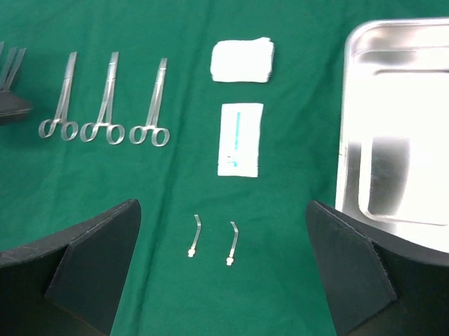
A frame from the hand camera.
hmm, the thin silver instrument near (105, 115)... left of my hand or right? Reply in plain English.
It's left for the thin silver instrument near (105, 115).
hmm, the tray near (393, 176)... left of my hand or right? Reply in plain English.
It's right for the tray.
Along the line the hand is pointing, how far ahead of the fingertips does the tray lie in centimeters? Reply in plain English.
About 10.5 cm.
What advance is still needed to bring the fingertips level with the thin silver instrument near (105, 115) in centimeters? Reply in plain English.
Around 23.6 cm to go.
